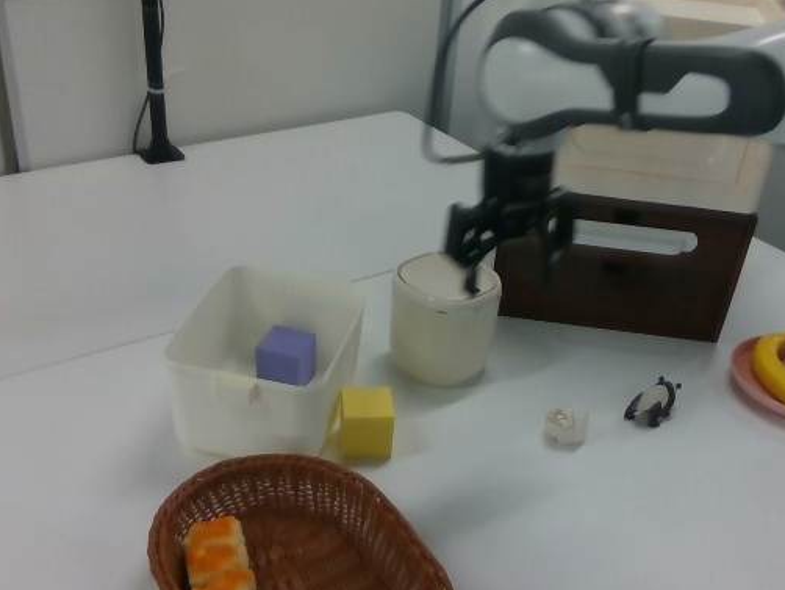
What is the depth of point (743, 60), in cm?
65.3
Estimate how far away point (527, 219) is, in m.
0.995
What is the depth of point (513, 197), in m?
0.949
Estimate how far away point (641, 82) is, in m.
0.699
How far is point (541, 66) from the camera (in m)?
0.745
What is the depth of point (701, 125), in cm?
68.8
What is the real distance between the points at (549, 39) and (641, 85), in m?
0.088
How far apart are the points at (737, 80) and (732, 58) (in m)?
0.015
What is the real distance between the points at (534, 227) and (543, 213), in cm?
1.8
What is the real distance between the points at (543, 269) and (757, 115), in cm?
41.3
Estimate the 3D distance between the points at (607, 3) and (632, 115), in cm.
14.8
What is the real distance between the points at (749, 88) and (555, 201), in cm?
36.4
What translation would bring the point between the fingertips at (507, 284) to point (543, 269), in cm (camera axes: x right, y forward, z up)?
4.1, 0.9, 1.6
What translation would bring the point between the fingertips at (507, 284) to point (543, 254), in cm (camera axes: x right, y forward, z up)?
4.0, 0.2, 3.3
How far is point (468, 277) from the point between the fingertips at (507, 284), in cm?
5.9
